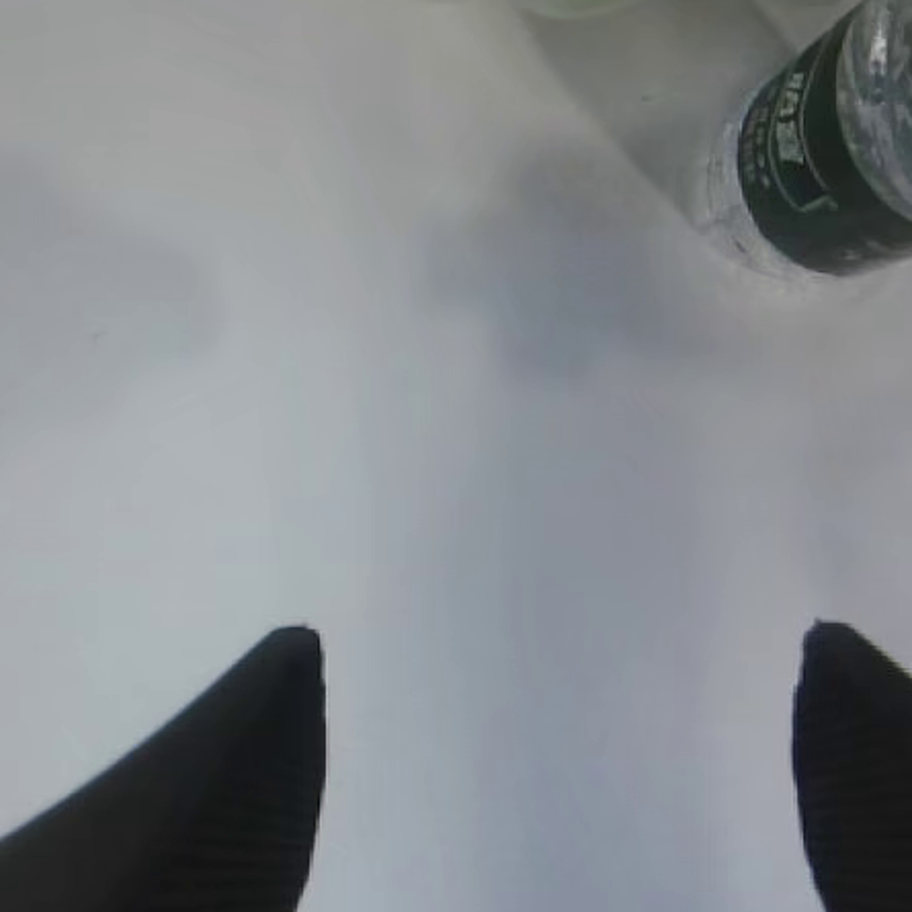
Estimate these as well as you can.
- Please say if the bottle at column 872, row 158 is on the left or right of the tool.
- right
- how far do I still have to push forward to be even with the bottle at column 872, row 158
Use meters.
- 0.119 m
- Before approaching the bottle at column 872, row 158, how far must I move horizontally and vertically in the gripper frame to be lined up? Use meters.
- right 0.066 m, then up 0.050 m
